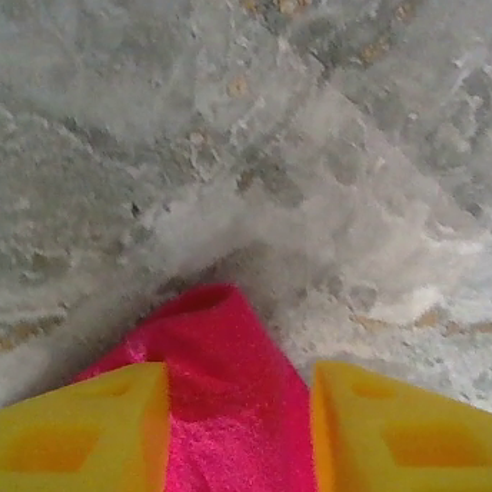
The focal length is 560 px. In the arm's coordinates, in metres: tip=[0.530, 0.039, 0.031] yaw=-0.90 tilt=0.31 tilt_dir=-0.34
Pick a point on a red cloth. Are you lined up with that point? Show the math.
Red cloth: pixel (242, 452)
Going straight down, the gripper lands at: (239, 392)
Error right in the picture ≈ 0.000 m
Error up in the picture ≈ -0.010 m
Picture right, in the arm's axes = (cos(yaw), sin(yaw)) = (cos(-0.90), sin(-0.90)) = (0.622, -0.783)
Picture up, in the arm's axes = (-sin(yaw), cos(yaw)) = (0.783, 0.622)
Move = error right × picture right + error up × picture up = 0.000 × (0.622, -0.783) + (-0.010) × (0.783, 0.622) = (-0.008, -0.006) m
New position = tip + move = (0.530, 0.039) + (-0.008, -0.006) = (0.522, 0.033) m
Distance to move = √((-0.008)² + (-0.006)²) = 0.010 m
Lined up (within 0.02 m)? 0.010 < 0.02, so yes
